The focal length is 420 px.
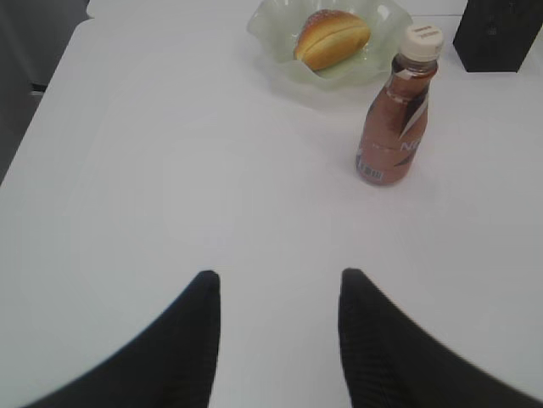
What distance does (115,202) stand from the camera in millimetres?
418

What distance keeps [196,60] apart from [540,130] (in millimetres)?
436

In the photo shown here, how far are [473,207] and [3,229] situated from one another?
456mm

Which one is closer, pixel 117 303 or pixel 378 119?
pixel 117 303

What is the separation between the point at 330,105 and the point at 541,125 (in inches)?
9.79

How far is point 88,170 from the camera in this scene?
1.456 feet

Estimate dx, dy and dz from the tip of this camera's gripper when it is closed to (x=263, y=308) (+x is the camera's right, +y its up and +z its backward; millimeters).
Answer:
(-9, -67, -231)

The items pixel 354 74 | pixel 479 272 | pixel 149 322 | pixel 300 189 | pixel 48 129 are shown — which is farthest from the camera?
pixel 354 74

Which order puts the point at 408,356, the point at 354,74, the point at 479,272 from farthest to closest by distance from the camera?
the point at 354,74 > the point at 479,272 > the point at 408,356

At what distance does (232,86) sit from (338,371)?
0.360 meters

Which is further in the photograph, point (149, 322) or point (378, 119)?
point (378, 119)

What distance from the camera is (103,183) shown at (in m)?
0.433

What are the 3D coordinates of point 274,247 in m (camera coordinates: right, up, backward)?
(0.003, -0.053, -0.388)

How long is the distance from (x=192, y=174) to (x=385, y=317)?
1.215 feet

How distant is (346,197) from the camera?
0.426m

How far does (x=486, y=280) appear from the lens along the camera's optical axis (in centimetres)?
37.3

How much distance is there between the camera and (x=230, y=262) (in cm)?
37.8

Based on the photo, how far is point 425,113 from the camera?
37.4 cm

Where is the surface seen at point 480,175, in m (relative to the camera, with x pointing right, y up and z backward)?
(0.223, 0.016, -0.449)

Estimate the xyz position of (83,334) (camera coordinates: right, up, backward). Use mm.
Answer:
(-150, -115, -337)

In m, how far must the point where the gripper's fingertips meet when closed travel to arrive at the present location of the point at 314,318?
0.241

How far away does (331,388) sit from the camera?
0.314 m

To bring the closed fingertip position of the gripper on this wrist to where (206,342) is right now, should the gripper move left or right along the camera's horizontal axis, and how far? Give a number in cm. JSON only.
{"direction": "left", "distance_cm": 1.8}

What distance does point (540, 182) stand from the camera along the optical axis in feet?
1.455

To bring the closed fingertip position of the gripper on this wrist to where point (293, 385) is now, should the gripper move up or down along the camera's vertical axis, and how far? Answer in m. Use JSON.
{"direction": "down", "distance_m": 0.114}

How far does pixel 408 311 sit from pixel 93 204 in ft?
1.020

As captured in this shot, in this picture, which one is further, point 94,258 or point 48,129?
point 48,129
